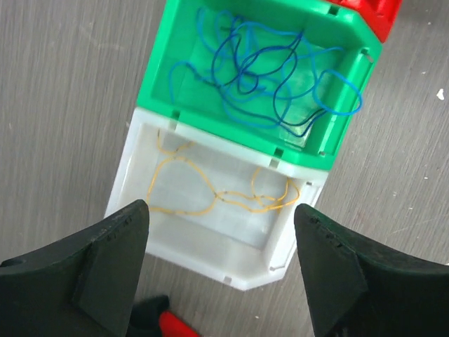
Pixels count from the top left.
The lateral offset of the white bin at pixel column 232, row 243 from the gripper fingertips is 1.1cm right.
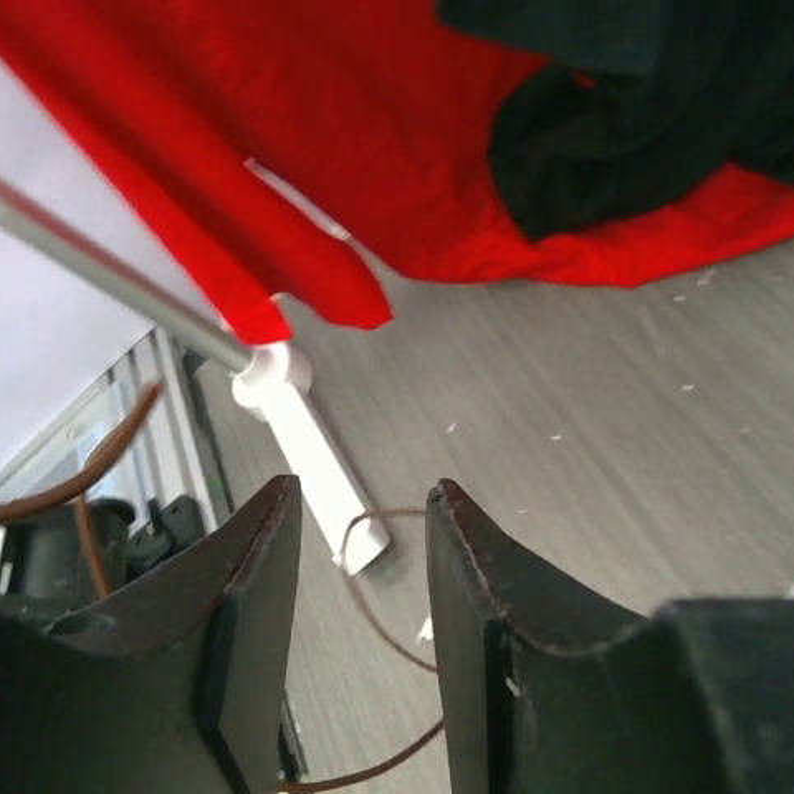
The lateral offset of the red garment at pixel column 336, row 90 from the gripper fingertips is 1.4cm left.
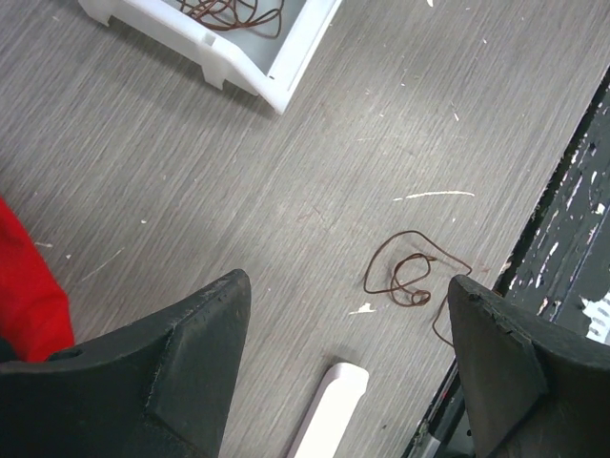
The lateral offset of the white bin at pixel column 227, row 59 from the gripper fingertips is 7.5cm left.
